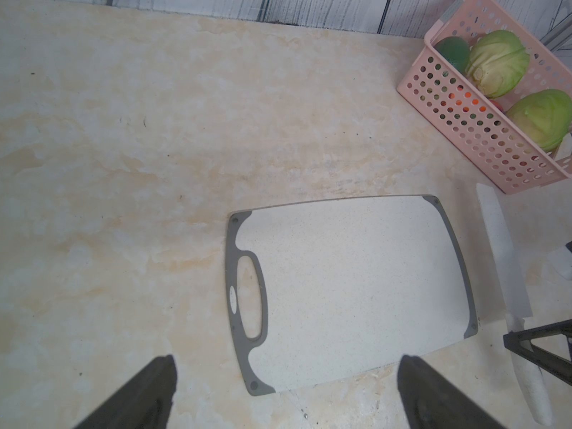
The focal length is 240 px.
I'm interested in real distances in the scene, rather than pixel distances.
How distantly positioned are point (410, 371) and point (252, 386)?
21.9cm

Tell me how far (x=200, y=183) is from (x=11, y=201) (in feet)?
0.619

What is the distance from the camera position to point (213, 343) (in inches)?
9.88

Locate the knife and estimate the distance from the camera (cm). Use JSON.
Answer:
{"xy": [502, 252], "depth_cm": 33.9}

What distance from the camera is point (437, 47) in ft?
1.324

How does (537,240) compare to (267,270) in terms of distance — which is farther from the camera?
(537,240)

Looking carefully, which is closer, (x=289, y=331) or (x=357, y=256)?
(x=289, y=331)

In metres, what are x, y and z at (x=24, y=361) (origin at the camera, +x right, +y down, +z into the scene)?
(-0.240, 0.127, 0.206)

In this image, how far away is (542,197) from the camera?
45.9 centimetres

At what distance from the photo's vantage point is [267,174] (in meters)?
0.323

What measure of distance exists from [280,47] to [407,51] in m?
0.253

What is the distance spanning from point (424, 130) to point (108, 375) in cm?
53.6

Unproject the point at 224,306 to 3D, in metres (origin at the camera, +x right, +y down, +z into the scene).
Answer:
(-0.069, 0.098, 0.264)

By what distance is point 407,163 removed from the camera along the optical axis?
394 millimetres

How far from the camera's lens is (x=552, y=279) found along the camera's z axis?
0.409 m

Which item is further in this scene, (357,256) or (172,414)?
(357,256)

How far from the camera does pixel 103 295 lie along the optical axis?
236 millimetres

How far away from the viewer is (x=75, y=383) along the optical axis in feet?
0.694
